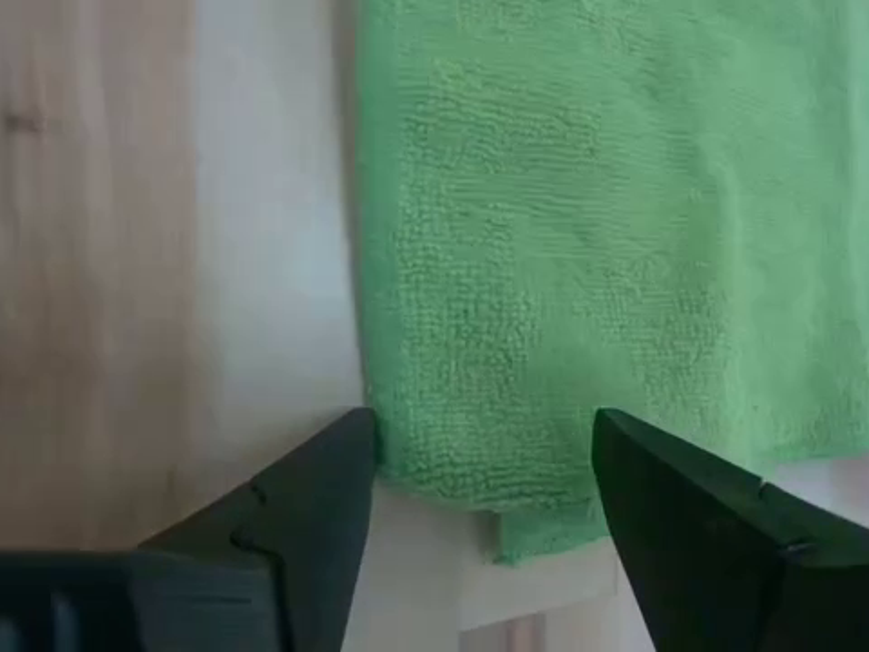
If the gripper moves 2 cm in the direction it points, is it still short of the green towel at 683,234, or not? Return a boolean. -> true
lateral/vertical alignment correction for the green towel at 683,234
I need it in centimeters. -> 5.0 cm right and 2.7 cm up to line up with the green towel at 683,234.
